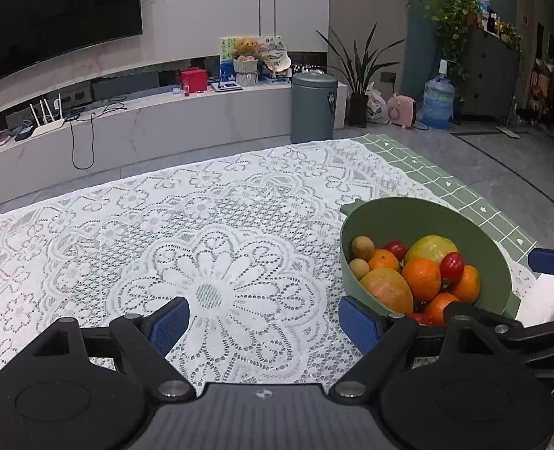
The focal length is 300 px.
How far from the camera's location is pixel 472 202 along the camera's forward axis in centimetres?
50.2

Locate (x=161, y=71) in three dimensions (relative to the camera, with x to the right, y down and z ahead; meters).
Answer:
(-0.675, -0.922, 1.529)

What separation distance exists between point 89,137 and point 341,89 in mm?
1497

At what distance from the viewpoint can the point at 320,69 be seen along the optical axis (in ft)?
6.031

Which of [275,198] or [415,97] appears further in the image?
[415,97]

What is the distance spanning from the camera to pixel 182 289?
330 mm

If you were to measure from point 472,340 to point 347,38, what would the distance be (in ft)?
7.238

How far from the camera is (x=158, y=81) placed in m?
1.548

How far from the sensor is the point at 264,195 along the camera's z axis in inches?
19.54

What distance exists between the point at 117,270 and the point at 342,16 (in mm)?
2100

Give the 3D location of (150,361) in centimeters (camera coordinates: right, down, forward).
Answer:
(-3.3, 3.6, 6.9)

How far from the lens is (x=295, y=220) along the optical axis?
1.448 ft

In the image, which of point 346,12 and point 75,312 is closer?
point 75,312

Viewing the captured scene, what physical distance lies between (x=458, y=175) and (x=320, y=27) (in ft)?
4.228

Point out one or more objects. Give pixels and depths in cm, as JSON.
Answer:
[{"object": "bowl", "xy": [435, 219], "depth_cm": 34.6}, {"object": "cloth", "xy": [218, 295], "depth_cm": 32.7}]

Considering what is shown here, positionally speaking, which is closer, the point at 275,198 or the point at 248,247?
the point at 248,247

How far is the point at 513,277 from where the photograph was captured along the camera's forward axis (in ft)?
1.144

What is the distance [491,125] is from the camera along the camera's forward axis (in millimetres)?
2512
